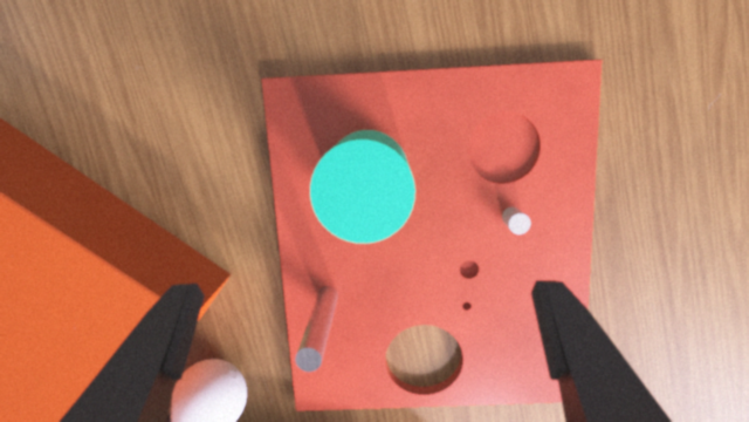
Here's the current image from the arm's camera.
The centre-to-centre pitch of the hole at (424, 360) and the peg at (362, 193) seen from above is 4.4 inches.
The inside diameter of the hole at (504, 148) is 1.4 inches.
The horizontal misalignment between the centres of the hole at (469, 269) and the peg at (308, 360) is 3.0 inches.
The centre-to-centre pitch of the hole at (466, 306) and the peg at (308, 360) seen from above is 3.0 inches.
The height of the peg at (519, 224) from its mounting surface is 0.6 inches.
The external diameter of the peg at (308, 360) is 0.4 inches.
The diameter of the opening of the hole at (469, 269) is 0.4 inches.
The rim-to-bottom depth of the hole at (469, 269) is 0.2 inches.
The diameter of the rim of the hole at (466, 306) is 0.2 inches.
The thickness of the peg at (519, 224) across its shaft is 0.4 inches.
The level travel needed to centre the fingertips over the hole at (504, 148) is 2.7 inches.
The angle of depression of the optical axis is 76°.
